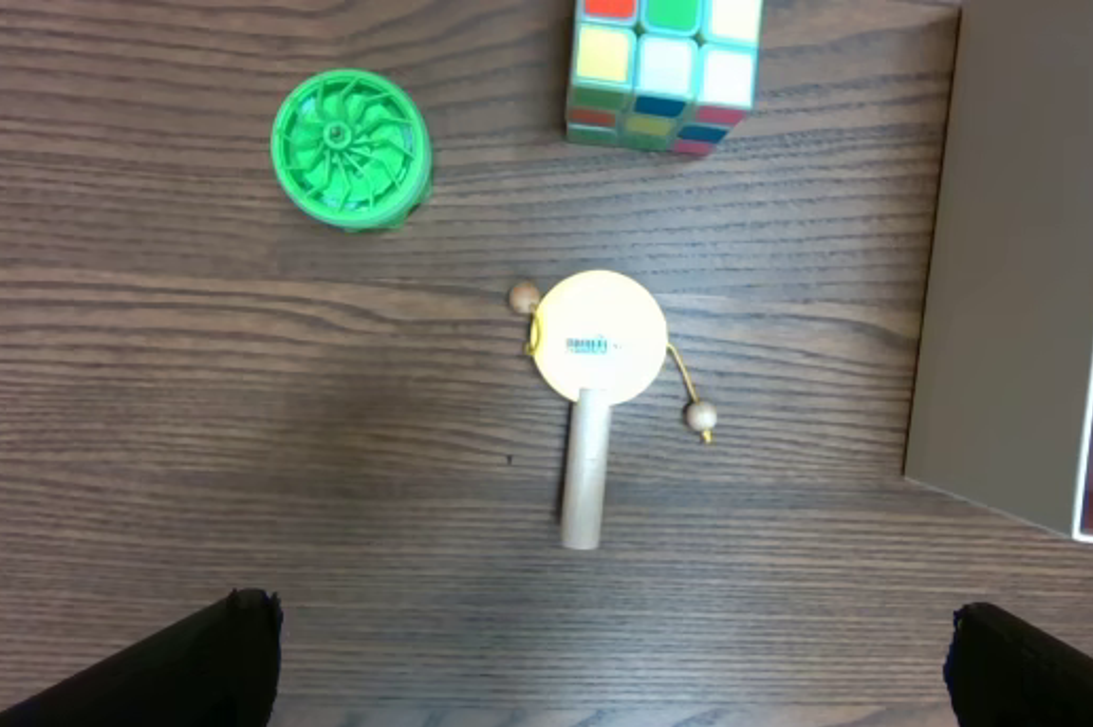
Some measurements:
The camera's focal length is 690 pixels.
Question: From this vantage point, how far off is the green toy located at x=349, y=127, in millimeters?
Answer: 225 mm

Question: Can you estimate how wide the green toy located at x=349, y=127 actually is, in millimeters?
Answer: 52 mm

